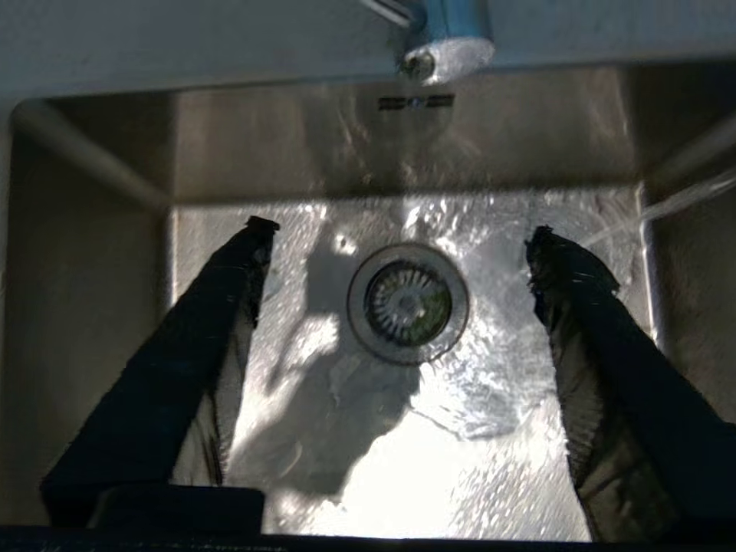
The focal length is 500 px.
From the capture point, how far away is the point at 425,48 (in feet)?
0.72

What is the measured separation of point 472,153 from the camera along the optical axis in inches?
16.03

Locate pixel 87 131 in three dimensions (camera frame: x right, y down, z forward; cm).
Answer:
(-19.4, -10.0, 33.7)

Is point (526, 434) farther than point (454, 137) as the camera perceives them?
Yes

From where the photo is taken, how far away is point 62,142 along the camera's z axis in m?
0.33

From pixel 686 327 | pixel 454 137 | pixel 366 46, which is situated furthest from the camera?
pixel 686 327

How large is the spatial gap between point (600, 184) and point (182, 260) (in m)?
0.42

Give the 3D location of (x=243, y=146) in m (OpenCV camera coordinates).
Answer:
(-0.095, -0.098, 0.378)

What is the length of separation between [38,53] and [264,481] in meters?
0.39

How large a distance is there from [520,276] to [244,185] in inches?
10.90

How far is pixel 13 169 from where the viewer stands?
0.963ft

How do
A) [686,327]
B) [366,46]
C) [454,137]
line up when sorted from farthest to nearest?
1. [686,327]
2. [454,137]
3. [366,46]

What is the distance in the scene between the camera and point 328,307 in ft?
1.62

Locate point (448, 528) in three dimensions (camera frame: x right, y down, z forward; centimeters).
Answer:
(7.5, 23.7, 46.7)

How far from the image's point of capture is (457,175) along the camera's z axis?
1.479ft

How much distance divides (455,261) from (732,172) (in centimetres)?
22.8

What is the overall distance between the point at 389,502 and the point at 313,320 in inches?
7.37

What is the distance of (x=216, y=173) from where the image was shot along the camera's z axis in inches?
16.81

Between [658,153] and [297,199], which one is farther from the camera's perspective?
[297,199]

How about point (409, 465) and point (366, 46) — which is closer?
point (366, 46)

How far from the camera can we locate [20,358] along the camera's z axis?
0.29 meters

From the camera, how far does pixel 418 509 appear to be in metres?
0.47

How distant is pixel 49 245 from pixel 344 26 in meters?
0.24
